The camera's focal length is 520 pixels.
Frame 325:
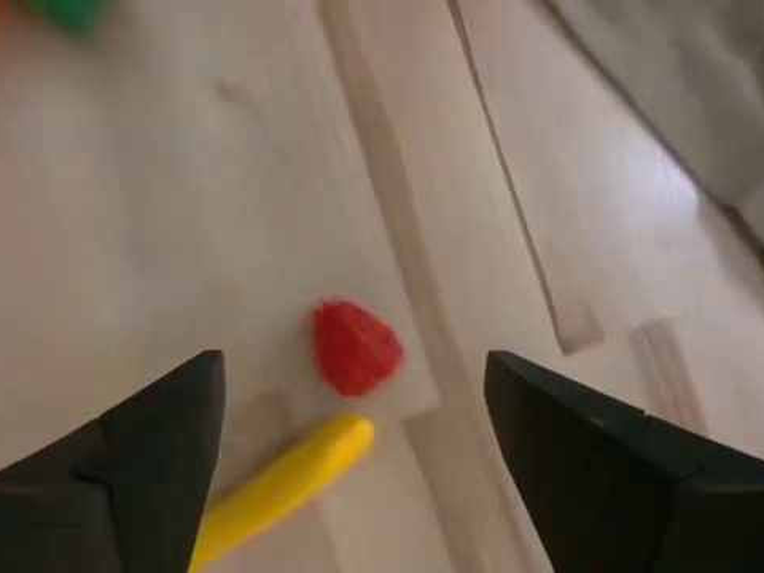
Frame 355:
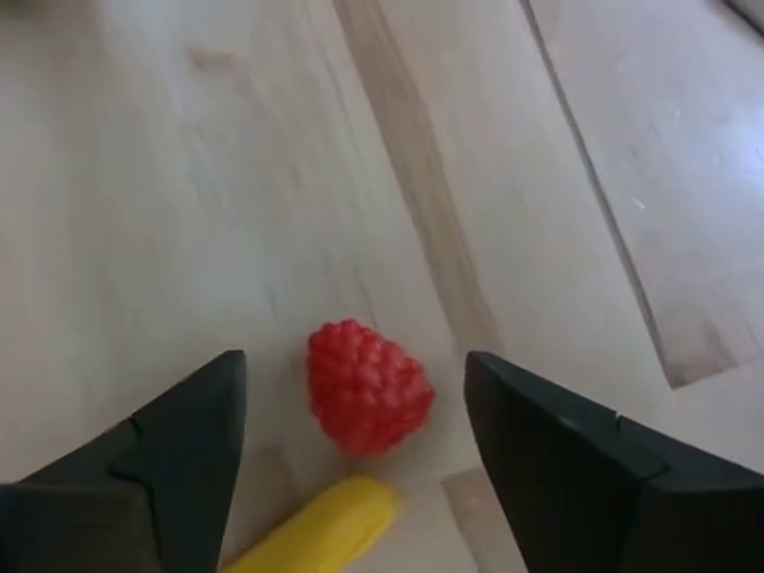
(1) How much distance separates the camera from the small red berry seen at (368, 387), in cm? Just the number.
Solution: 10.2
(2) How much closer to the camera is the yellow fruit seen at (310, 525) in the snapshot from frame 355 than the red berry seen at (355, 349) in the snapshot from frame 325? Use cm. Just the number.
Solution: 3.7
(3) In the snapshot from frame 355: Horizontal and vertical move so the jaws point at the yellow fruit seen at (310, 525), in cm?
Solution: left: 1.2 / down: 2.4
